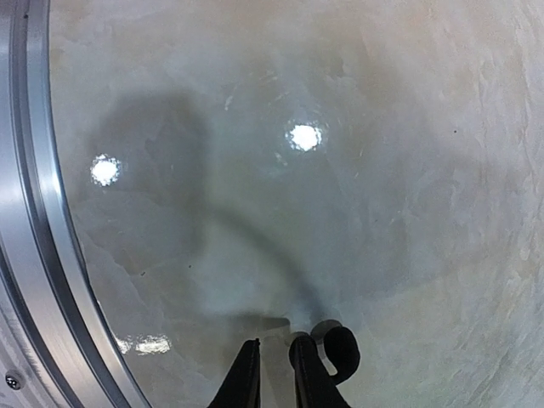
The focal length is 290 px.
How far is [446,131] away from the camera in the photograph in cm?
10.0

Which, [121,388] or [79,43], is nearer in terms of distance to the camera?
[79,43]

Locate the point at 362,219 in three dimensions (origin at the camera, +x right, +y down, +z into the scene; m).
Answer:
(0.032, 0.006, 0.101)

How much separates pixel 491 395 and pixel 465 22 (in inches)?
10.08

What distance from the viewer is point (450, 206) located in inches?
4.19

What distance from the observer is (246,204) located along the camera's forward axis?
0.309ft

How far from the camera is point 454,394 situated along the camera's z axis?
135 millimetres

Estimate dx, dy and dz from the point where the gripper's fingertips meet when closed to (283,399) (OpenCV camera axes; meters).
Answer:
(0.004, 0.037, 0.019)

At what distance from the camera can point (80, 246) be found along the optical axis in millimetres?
88

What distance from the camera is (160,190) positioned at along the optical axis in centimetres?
8.9

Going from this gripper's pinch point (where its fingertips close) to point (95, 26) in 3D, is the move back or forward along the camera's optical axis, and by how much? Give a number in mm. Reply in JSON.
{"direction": "back", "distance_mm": 18}

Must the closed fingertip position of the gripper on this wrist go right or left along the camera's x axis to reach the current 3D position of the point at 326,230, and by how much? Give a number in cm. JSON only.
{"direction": "right", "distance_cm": 1.7}

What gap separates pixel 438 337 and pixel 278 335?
0.278 feet

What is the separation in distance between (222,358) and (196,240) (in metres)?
0.051

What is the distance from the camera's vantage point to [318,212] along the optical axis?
98mm

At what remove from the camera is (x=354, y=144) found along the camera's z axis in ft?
0.314

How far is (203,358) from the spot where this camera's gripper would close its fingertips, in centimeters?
3.2

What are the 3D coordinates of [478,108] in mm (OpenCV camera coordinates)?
(91, -42, 101)

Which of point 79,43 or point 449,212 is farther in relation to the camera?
point 449,212

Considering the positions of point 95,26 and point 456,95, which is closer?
point 95,26

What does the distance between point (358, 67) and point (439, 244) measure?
7.9 cm

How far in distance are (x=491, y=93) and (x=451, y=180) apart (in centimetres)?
4.9

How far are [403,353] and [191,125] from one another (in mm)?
135

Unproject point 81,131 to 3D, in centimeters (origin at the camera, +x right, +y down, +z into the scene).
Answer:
(-6.5, -2.4, 8.1)

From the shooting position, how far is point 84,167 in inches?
3.30
